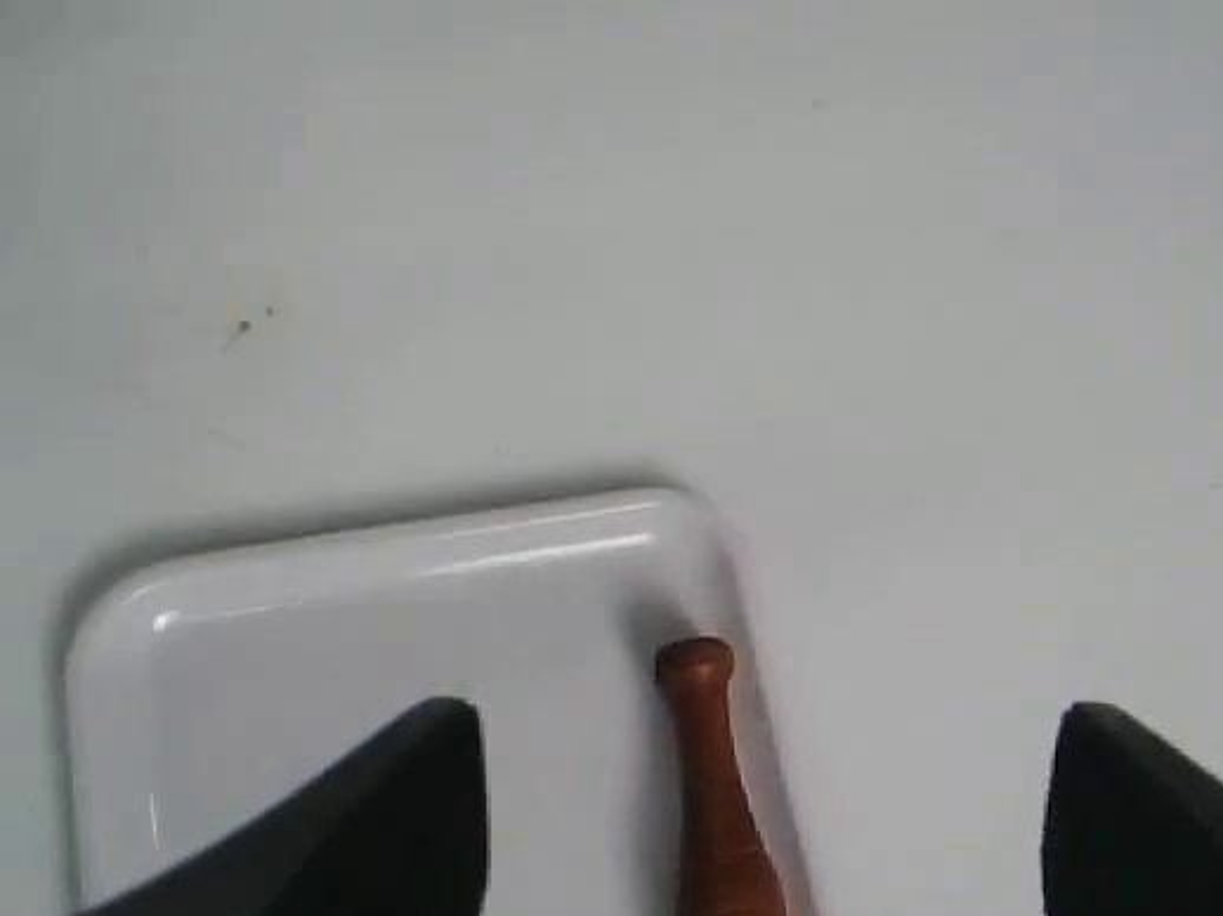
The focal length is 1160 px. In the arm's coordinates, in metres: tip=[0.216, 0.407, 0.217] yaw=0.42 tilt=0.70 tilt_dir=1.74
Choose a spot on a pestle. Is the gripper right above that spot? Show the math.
Pestle: pixel (728, 898)
Where the gripper would land: (572, 878)
Offset right in the image: about 0.040 m
Offset up in the image: about -0.005 m
Image right, in the arm's axes = (cos(yaw), sin(yaw)) = (cos(0.42), sin(0.42)) = (0.913, 0.408)
Image up, in the arm's axes = (-sin(yaw), cos(yaw)) = (-0.408, 0.913)
Move = offset right * image right + offset up * image up = 0.040 * (0.913, 0.408) + (-0.005) * (-0.408, 0.913) = (0.039, 0.012) m
Goal = tip + move = (0.216, 0.407) + (0.039, 0.012) = (0.255, 0.419) m
Distance to move = sqrt(0.039^2 + 0.012^2) = 0.041 m
Lined up (within 0.02 m)? 0.041 >= 0.02, so no
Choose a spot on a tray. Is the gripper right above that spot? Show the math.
Tray: pixel (357, 614)
Where the gripper would land: (572, 878)
Offset right in the image: about -0.070 m
Offset up in the image: about 0.075 m
Image right, in the arm's axes = (cos(yaw), sin(yaw)) = (cos(0.42), sin(0.42)) = (0.913, 0.408)
Image up, in the arm's axes = (-sin(yaw), cos(yaw)) = (-0.408, 0.913)
Move = offset right * image right + offset up * image up = -0.070 * (0.913, 0.408) + 0.075 * (-0.408, 0.913) = (-0.095, 0.040) m
Goal = tip + move = (0.216, 0.407) + (-0.095, 0.040) = (0.121, 0.447) m
Distance to move = sqrt((-0.095)^2 + 0.040^2) = 0.103 m
Lined up (within 0.02 m)? 0.103 >= 0.02, so no
